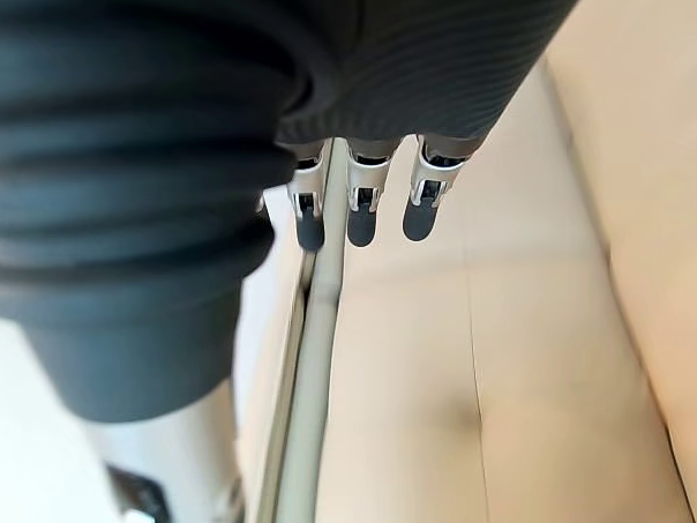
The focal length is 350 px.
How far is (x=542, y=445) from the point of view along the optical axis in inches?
13.37

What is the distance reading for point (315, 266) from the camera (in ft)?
2.001

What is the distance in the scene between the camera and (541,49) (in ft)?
0.227

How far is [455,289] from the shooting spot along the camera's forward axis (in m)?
0.468

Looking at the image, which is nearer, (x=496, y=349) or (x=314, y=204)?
(x=314, y=204)

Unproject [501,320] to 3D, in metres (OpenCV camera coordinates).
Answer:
(0.184, 0.071, 0.426)

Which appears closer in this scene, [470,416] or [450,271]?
[470,416]

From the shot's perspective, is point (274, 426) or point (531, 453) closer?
point (531, 453)

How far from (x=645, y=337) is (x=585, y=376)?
0.219 ft

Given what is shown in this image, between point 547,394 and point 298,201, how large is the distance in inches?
13.83

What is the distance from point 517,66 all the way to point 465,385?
1.255ft

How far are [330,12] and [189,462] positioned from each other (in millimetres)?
80

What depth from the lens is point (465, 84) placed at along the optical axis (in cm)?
7.2

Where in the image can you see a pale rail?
[312, 418]

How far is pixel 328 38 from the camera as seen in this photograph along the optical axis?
54 mm

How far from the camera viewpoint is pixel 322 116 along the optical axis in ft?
0.236

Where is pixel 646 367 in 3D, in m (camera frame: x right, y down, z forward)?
(0.283, 0.101, 0.336)

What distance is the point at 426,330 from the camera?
44.8 centimetres
